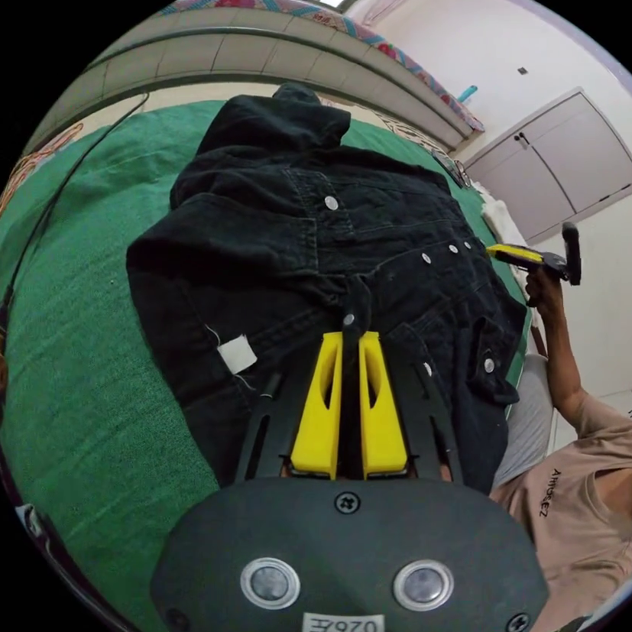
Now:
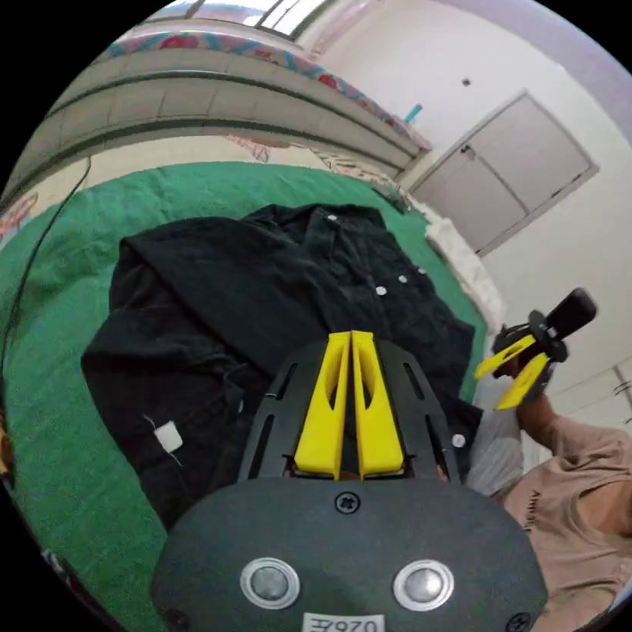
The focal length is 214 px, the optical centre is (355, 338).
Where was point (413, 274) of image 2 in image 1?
[475, 244]
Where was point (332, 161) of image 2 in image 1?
[394, 126]
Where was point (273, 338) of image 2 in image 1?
[360, 267]
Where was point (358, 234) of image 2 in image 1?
[428, 194]
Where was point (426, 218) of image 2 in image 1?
[481, 197]
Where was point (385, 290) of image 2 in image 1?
[456, 249]
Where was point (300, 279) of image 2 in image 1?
[382, 219]
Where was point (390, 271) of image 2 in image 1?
[456, 235]
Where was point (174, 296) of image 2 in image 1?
[260, 201]
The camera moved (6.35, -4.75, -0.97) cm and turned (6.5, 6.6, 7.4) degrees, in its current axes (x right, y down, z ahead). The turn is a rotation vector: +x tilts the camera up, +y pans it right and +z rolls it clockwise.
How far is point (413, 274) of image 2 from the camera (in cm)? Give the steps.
In image 1: (475, 244)
Lens distortion: too large to triangulate
Estimated depth ≈ 48.3 cm
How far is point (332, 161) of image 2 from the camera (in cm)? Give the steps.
In image 1: (394, 126)
Lens distortion: too large to triangulate
Estimated depth ≈ 62.8 cm
